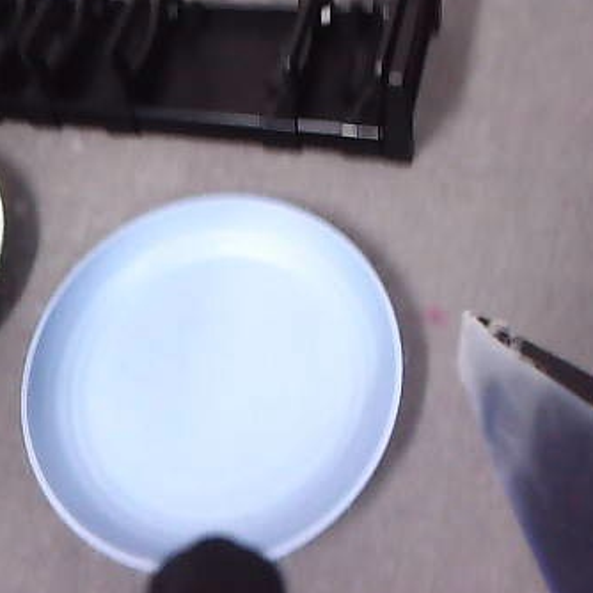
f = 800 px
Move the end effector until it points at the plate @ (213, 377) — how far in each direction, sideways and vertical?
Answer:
right: 0.5 cm and down: 18.3 cm
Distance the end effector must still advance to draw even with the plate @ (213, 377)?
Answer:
24.8 cm
